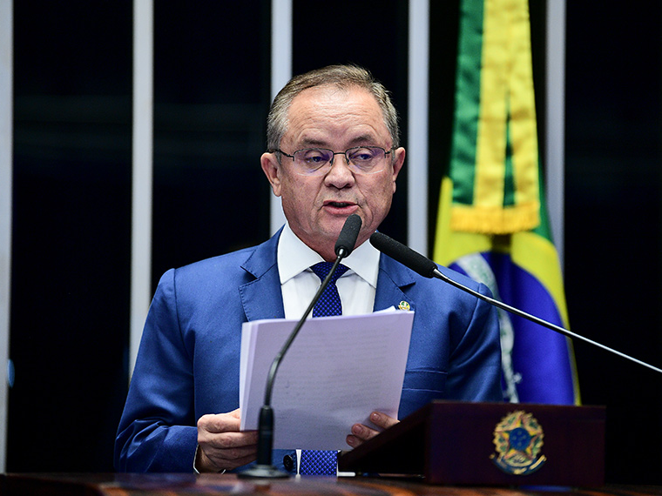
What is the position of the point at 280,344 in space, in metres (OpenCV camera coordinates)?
(-0.08, 0.16, 2.91)

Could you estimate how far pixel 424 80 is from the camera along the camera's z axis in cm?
611

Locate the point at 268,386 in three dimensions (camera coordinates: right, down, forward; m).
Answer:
(-0.10, 0.21, 2.69)

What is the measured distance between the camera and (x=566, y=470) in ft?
8.59

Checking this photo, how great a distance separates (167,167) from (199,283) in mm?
1673

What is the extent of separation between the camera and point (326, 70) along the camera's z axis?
4.48 m

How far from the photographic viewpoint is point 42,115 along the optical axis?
5826 mm

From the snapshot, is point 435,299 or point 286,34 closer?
point 435,299

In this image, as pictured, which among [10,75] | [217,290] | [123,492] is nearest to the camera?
[123,492]

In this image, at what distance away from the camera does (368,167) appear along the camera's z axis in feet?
14.0

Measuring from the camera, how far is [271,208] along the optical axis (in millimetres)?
6011

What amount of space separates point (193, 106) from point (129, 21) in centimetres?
37

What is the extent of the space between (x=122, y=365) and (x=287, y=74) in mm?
1158

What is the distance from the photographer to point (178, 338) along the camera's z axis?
4198mm

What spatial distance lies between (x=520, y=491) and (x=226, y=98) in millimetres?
3692

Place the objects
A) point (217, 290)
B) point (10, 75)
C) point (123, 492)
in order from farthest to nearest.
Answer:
point (10, 75) > point (217, 290) > point (123, 492)

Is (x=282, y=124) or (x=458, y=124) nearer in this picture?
(x=282, y=124)

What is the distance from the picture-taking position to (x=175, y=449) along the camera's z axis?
3.65 meters

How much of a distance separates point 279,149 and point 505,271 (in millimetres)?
1667

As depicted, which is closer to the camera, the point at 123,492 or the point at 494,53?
the point at 123,492

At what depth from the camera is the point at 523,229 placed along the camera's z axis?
579 centimetres

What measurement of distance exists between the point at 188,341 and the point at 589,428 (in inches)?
66.3

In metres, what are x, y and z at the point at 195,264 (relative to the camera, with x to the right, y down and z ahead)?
(-0.35, 0.04, 4.50)
